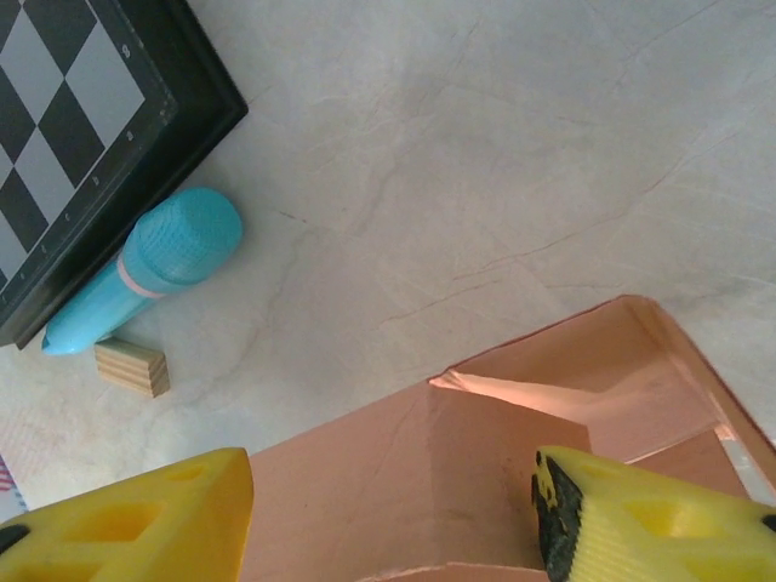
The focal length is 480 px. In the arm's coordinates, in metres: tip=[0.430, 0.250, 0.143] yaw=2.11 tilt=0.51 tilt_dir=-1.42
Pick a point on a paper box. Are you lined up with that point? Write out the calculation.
Paper box: pixel (408, 490)
Where the gripper would land: (401, 458)
Error right in the image ≈ 0.004 m
Error up in the image ≈ -0.003 m
Image right, in the arm's axes = (cos(yaw), sin(yaw)) = (cos(2.11), sin(2.11)) = (-0.513, 0.858)
Image up, in the arm's axes = (-sin(yaw), cos(yaw)) = (-0.858, -0.513)
Move = error right × image right + error up × image up = 0.004 × (-0.513, 0.858) + (-0.003) × (-0.858, -0.513) = (0.001, 0.005) m
Target = tip + move = (0.430, 0.250) + (0.001, 0.005) = (0.431, 0.255) m
Distance to move = √(0.001² + 0.005²) = 0.005 m
Lined up (within 0.02 m)? 0.005 < 0.02, so yes
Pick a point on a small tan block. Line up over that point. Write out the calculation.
Small tan block: pixel (133, 366)
Where the gripper would land: (401, 458)
Error right in the image ≈ -0.259 m
Error up in the image ≈ -0.076 m (measured parallel to the ground, though from here the point appears above the landing spot)
Image right, in the arm's axes = (cos(yaw), sin(yaw)) = (cos(2.11), sin(2.11)) = (-0.513, 0.858)
Image up, in the arm's axes = (-sin(yaw), cos(yaw)) = (-0.858, -0.513)
Move = error right × image right + error up × image up = -0.259 × (-0.513, 0.858) + (-0.076) × (-0.858, -0.513) = (0.198, -0.183) m
Target = tip + move = (0.430, 0.250) + (0.198, -0.183) = (0.628, 0.067) m
Distance to move = √(0.198² + (-0.183)²) = 0.270 m
Lined up already (within 0.02 m)? 0.270 ≥ 0.02, so no
